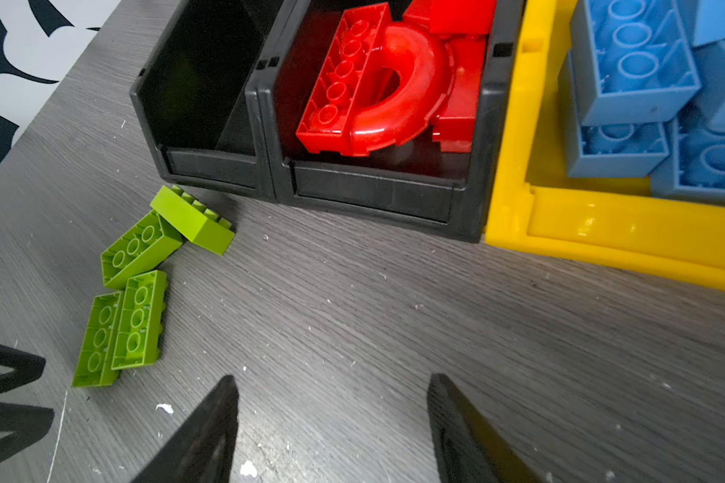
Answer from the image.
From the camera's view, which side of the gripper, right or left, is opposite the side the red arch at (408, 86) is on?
left
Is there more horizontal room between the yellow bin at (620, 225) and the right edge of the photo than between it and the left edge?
no
